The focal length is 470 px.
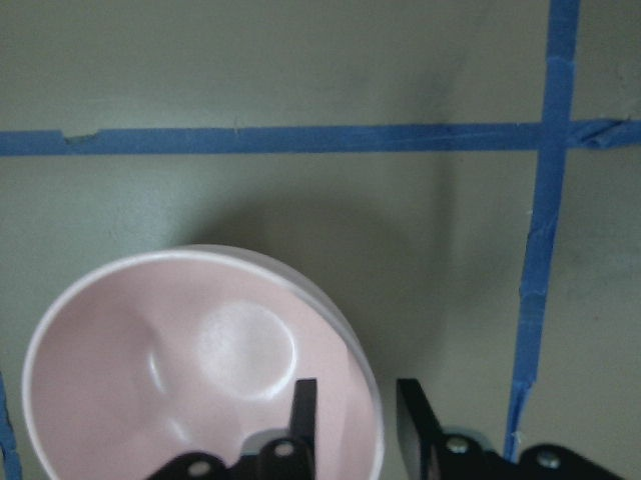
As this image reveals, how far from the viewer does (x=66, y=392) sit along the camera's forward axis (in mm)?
156

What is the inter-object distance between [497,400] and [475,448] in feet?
0.315

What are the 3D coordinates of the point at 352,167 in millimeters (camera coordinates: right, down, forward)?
(12, -28, 178)

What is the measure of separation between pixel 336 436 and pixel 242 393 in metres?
0.047

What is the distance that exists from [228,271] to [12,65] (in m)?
0.117

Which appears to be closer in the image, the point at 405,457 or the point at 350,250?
the point at 405,457

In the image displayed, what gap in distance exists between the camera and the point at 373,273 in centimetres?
18.9

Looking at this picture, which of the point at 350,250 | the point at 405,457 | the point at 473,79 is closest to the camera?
the point at 405,457

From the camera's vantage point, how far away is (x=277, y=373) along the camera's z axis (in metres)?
0.197

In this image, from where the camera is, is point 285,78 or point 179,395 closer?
point 285,78

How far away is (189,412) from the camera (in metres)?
0.195

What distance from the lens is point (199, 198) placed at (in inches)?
7.35

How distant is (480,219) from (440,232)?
1.6cm

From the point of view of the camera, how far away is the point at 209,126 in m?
0.179

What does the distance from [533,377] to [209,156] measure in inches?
6.33

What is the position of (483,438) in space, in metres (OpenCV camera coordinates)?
(0.069, 0.085, 0.199)

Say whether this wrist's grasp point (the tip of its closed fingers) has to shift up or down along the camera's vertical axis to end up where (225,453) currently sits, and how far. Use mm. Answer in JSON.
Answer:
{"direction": "down", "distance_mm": 32}

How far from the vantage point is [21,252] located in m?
0.200

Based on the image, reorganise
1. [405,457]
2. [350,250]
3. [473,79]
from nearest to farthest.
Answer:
[405,457], [473,79], [350,250]

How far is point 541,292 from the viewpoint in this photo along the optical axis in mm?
185

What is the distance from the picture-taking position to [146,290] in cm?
16.8

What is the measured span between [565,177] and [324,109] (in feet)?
0.306

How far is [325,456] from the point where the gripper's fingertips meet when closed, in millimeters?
31

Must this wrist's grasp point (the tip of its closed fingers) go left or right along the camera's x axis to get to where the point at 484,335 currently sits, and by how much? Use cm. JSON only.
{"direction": "right", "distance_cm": 5.5}

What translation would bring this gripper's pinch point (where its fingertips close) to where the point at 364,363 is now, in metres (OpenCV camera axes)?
(0.001, -0.020, -0.015)

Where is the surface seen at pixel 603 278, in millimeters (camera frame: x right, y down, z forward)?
(110, 14, 181)
